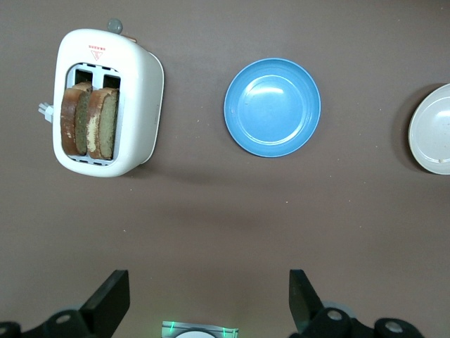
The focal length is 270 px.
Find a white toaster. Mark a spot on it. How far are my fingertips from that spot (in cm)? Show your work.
Where the fingertips would meet: pixel (210, 275), depth ≈ 16.4 cm
White toaster: pixel (137, 91), depth ≈ 41.3 cm
Forward = object depth - fingertip depth = 41.3 - 16.4 = 24.9 cm
Right of the fingertips ≈ -12.6 cm
Down from the fingertips ≈ -18.5 cm
Distance = sqrt(forward^2 + right^2 + down^2) = sqrt(24.9^2 + (-12.6)^2 + (-18.5)^2) = 33.5 cm
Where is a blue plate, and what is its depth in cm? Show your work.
Position in the image: (272, 107)
Edge pixels: (272, 58), (272, 157)
Span in the image = 157 - 58 = 99 px
Physical span ≈ 19.8 cm
Distance from the camera = focal length * physical span / span in the image = 270 * 19.8 / 99 = 54.0 cm
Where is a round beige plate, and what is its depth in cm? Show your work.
Position in the image: (434, 129)
Edge pixels: (428, 94), (428, 171)
Span in the image = 171 - 94 = 77 px
Physical span ≈ 16.8 cm
Distance from the camera = focal length * physical span / span in the image = 270 * 16.8 / 77 = 58.9 cm
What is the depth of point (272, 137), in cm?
58.5
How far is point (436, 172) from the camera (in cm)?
60.9
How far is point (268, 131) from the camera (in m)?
0.582
